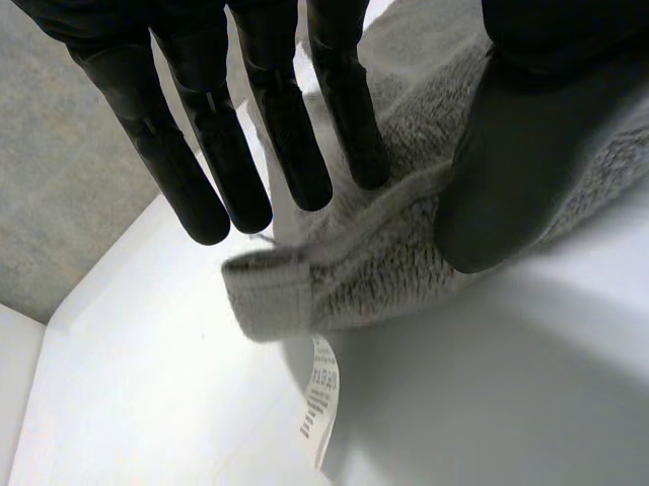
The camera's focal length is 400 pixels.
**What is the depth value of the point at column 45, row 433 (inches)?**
14.3

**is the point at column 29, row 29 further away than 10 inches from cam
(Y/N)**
Y

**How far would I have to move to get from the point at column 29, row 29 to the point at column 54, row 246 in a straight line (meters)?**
0.297

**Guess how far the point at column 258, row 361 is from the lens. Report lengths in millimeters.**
237

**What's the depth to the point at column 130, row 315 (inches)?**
16.1

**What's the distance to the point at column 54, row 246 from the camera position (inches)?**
23.6

